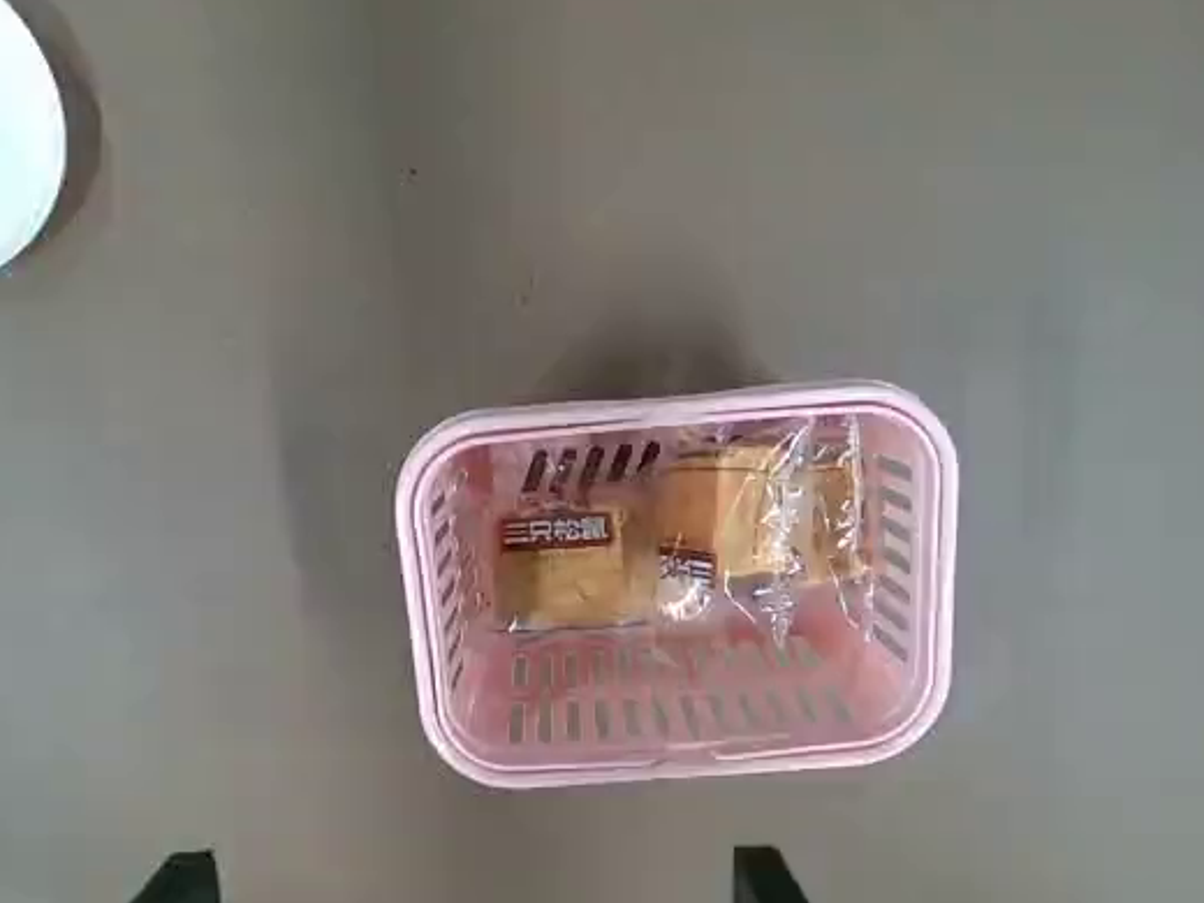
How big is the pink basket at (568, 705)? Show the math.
Real size ≈ 27.7 cm
Edge pixels: (407, 605), (952, 566)
Size in pixels = sqrt((952 - 407)^2 + (605 - 566)^2) = 546 px
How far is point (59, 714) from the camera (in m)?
0.648
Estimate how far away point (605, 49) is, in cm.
52.3
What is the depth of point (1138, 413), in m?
0.566
